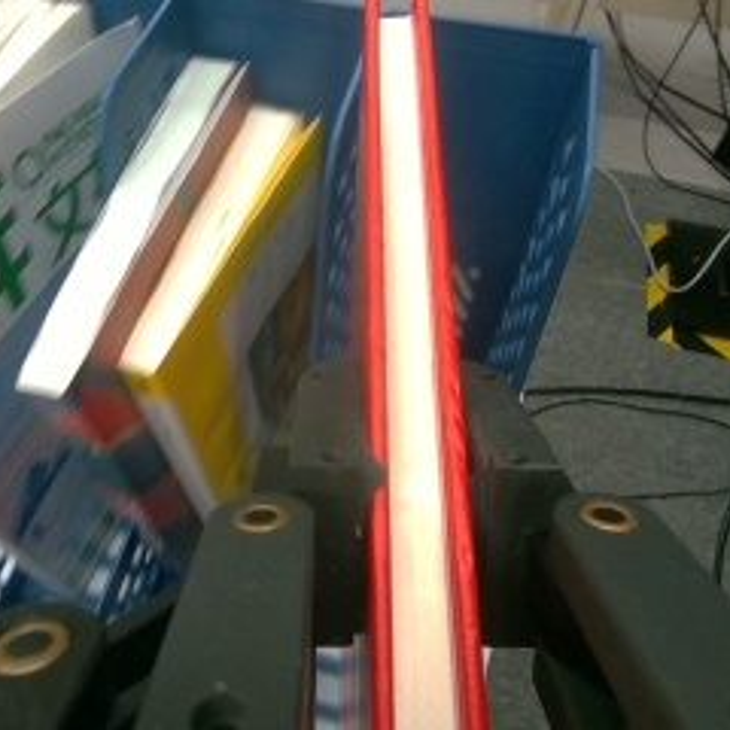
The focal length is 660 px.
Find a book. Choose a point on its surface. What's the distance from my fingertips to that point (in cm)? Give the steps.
Where the fingertips would meet: pixel (389, 404), depth ≈ 11.2 cm
Book: pixel (214, 351), depth ≈ 26.8 cm
Forward = object depth - fingertip depth = 26.8 - 11.2 = 15.6 cm
Right of the fingertips ≈ -5.8 cm
Down from the fingertips ≈ -1.2 cm
Straight-line distance = √(forward² + right² + down²) = √(15.6² + (-5.8)² + (-1.2)²) = 16.7 cm
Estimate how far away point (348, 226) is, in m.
0.266
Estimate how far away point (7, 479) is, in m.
0.301
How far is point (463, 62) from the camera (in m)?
0.263
